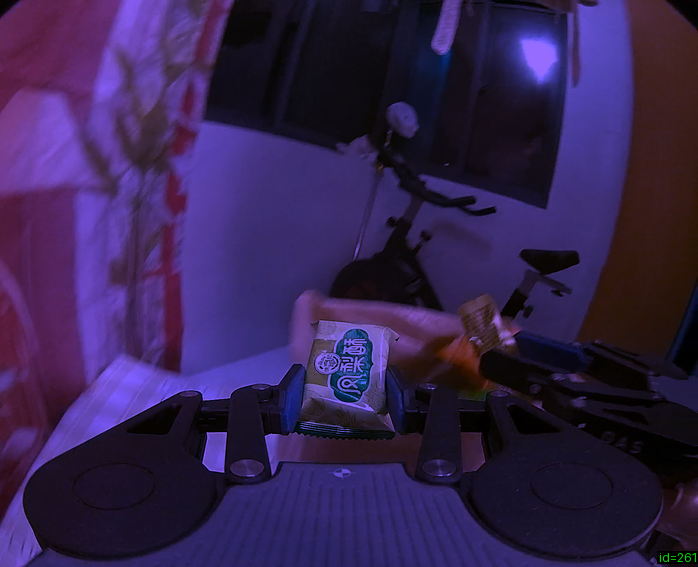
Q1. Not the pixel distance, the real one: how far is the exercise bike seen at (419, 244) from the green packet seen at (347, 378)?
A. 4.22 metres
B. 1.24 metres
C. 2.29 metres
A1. B. 1.24 metres

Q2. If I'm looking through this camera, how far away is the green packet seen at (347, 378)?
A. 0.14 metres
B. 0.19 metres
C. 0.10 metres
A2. A. 0.14 metres

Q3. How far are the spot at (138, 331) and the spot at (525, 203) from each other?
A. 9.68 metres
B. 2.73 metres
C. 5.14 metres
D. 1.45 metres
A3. D. 1.45 metres

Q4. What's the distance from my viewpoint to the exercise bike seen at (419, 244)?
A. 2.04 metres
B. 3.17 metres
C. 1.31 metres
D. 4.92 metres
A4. C. 1.31 metres

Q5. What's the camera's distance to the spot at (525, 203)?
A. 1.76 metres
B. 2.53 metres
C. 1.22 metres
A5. C. 1.22 metres

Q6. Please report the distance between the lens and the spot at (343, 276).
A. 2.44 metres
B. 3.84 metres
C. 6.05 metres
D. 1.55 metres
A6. D. 1.55 metres

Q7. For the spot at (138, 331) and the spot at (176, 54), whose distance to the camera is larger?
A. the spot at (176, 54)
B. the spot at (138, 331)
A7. B. the spot at (138, 331)

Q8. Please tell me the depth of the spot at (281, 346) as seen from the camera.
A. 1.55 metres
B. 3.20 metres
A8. A. 1.55 metres

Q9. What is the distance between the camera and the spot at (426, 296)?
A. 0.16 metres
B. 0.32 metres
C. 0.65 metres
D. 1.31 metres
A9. D. 1.31 metres

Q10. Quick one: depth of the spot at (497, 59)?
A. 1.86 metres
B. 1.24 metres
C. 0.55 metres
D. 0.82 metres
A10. B. 1.24 metres

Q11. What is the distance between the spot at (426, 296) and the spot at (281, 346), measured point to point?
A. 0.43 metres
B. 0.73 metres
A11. B. 0.73 metres

